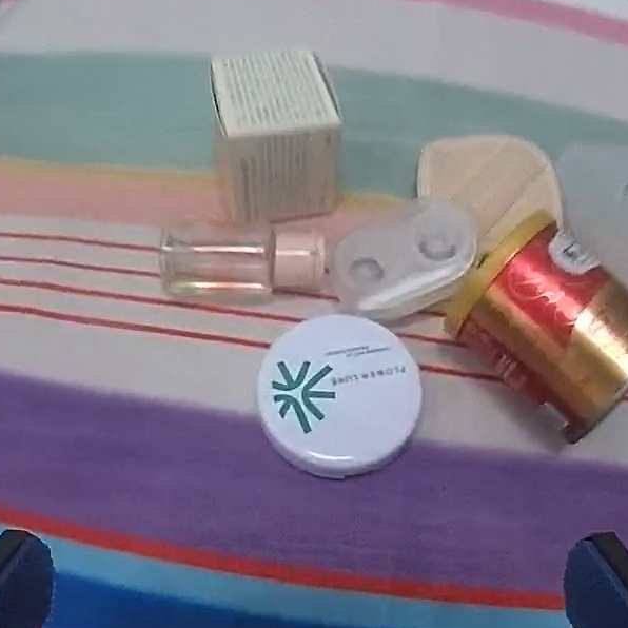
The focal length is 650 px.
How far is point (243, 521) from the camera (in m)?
0.212
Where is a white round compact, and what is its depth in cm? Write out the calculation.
Position in the image: (338, 394)
Edges: (261, 416), (418, 373)
Size in the image = sqrt((418 - 261)^2 + (416 - 373)^2) = 163 px
Real size: about 5.6 cm
Depth = focal length * real size / size in the image = 650 * 5.6 / 163 = 22.3 cm
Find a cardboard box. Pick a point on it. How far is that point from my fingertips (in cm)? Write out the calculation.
Where the fingertips would meet: pixel (306, 527), depth: about 13.1 cm
Cardboard box: pixel (273, 100), depth: about 22.9 cm
Ahead = object depth - fingertip depth = 22.9 - 13.1 = 9.8 cm
Right of the fingertips: about -1.3 cm
Down from the fingertips: about -13.1 cm
Distance = sqrt(ahead^2 + right^2 + down^2) = sqrt(9.8^2 + (-1.3)^2 + (-13.1)^2) = 16.4 cm
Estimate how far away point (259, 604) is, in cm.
20.0
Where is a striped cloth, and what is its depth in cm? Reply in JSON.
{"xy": [4, 366], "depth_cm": 23.4}
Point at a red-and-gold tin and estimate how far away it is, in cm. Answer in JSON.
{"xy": [536, 309], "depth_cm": 19.5}
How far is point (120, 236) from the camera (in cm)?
26.2
